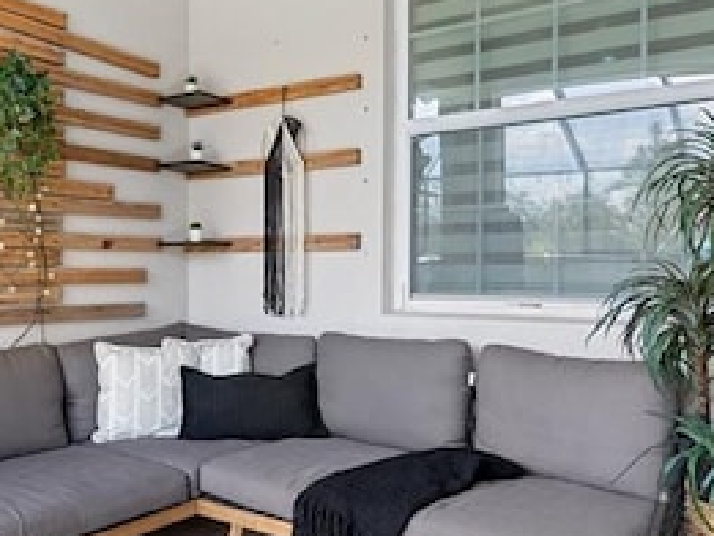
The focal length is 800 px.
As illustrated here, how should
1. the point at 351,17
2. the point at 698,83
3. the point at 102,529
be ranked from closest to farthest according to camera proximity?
the point at 102,529
the point at 698,83
the point at 351,17

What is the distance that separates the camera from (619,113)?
3114mm

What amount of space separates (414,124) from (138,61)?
54.9 inches

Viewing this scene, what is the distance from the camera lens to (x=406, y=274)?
11.7ft

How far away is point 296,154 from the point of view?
3762mm

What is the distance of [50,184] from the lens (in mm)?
3381

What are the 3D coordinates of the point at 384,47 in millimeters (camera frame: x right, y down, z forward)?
(98, -953, 3539)

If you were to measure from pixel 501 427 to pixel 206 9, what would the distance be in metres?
2.59

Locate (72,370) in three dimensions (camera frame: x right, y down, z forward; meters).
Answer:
(-1.15, 0.41, 3.09)

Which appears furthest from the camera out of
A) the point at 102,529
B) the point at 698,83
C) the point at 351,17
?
the point at 351,17

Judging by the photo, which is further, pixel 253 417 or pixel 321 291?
pixel 321 291

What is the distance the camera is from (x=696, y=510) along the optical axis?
2434mm

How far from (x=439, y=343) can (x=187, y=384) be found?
1006 mm

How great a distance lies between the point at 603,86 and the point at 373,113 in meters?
0.94

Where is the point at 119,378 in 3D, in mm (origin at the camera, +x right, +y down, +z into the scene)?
(-959, 443, 3097)

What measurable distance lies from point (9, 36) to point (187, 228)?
1318mm

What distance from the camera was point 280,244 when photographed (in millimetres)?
3788

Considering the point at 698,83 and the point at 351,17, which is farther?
the point at 351,17

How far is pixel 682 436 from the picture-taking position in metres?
2.58

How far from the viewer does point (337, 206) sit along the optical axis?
365cm

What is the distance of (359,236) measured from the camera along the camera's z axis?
3.58m

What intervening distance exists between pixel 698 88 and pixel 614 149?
13.2 inches

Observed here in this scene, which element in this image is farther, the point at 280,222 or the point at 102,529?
the point at 280,222
